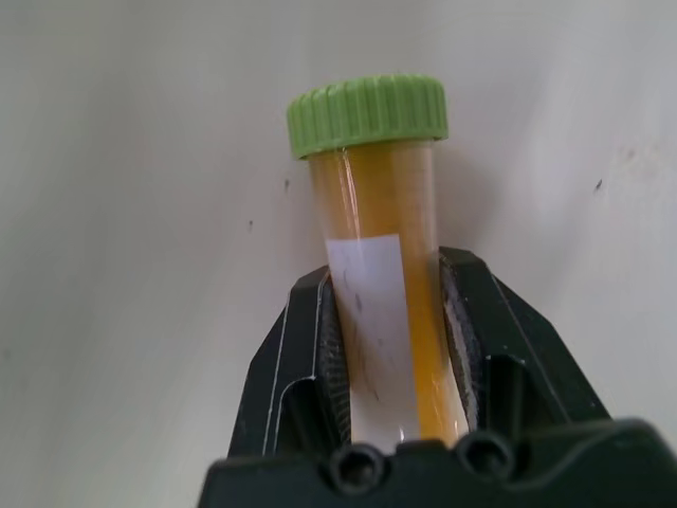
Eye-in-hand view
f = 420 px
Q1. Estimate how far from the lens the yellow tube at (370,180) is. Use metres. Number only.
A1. 0.082

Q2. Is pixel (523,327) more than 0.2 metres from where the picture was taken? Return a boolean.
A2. false

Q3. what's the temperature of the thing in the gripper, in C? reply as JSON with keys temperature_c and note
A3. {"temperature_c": null, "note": "can't tell temperature from a photo"}

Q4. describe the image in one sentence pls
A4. A black two-jaw gripper is holding a clear tube with a green ribbed cap, yellow-orange contents and a white label, over a whitish surface.

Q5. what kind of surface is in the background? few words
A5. plain whitish surface with small dark specks

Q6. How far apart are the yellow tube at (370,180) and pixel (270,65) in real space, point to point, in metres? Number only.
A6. 0.040

